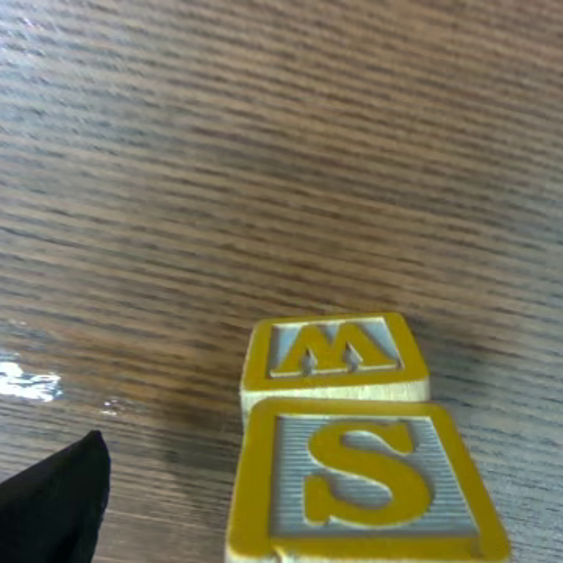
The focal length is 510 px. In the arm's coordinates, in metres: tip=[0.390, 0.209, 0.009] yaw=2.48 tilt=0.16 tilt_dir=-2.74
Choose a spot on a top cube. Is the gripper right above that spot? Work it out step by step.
Top cube: at (343, 357)
Going straight down, the gripper lands at: (334, 412)
Gap right in the image ≈ 0.000 m
Gap up in the image ≈ 0.023 m
Image right, in the arm's axes = (cos(yaw), sin(yaw)) = (cos(2.48), sin(2.48)) = (-0.789, 0.614)
Image up, in the arm's axes = (-sin(yaw), cos(yaw)) = (-0.614, -0.789)
Move = gap right × image right + gap up × image up = 0.000 × (-0.789, 0.614) + 0.023 × (-0.614, -0.789) = (-0.014, -0.018) m
New position = tip + move = (0.390, 0.209) + (-0.014, -0.018) = (0.376, 0.191) m
Length of the move = √((-0.014)² + (-0.018)²) = 0.023 m
Lined up (within 0.02 m)? 0.023 ≥ 0.02, so no
